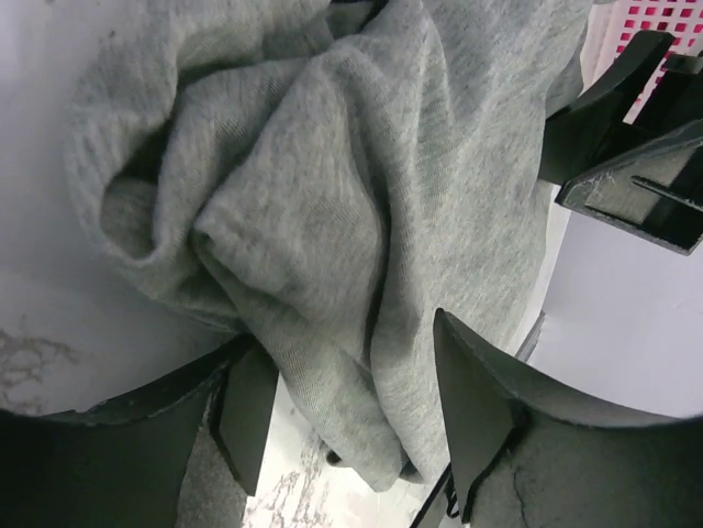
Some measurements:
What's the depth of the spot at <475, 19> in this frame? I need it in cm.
About 12 centimetres from the camera.
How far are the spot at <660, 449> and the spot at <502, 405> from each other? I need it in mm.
roughly 35 millimetres
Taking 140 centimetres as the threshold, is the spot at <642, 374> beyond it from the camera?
no
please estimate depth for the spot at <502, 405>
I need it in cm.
That's 8 centimetres.
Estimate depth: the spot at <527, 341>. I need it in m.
Roughly 0.76 metres.
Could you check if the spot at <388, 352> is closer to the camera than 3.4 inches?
no
